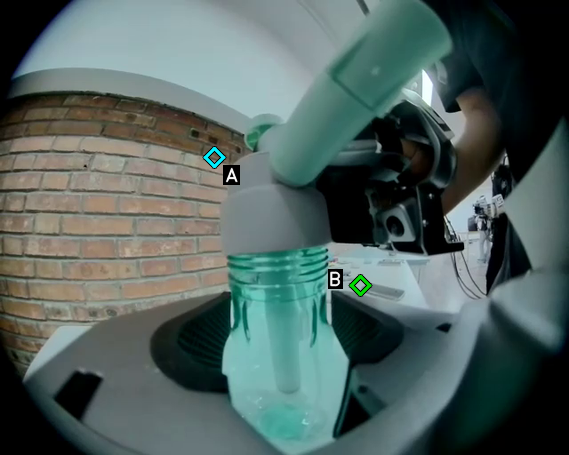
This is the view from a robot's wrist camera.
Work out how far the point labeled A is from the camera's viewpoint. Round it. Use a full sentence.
Seen from the camera, the point labeled A lies at a depth of 0.46 m.

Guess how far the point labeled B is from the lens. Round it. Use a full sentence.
The distance between the lens and the point labeled B is 0.50 m.

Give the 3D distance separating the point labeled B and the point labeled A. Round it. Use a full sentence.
The distance of the point labeled B from the point labeled A is about 0.79 m.

